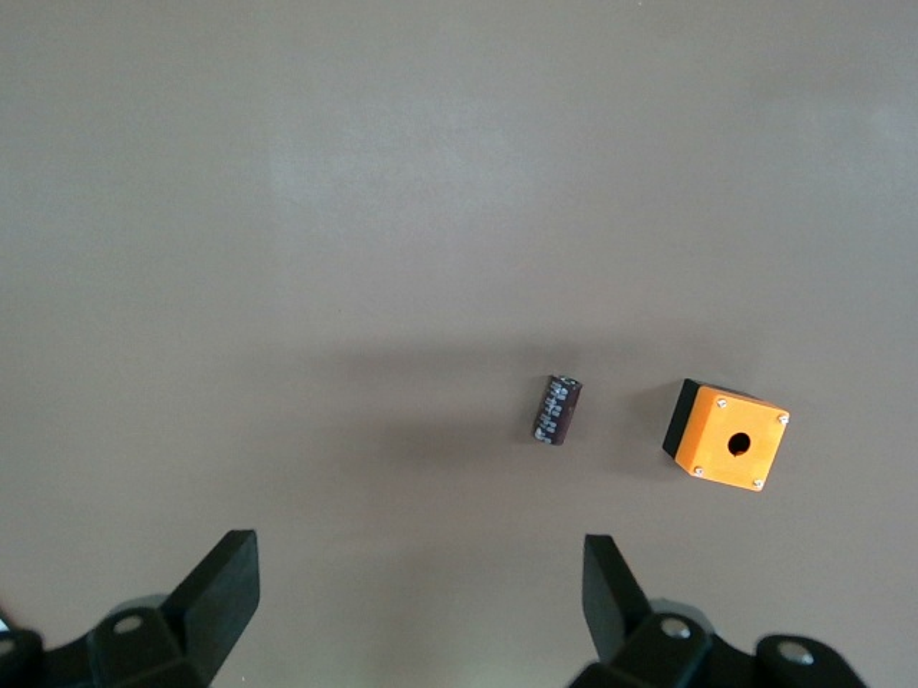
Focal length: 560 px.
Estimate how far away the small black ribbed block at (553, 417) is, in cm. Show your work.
Actual size ≈ 6.5 cm
Edge pixels: (545, 443), (567, 378)
Size in pixels = √((567 − 545)² + (443 − 378)²) = 69 px
Depth = focal length × actual size ÷ size in pixels = 560 × 6.5 ÷ 69 = 52.8 cm
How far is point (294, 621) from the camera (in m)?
0.57
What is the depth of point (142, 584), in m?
0.56
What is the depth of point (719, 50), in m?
0.48
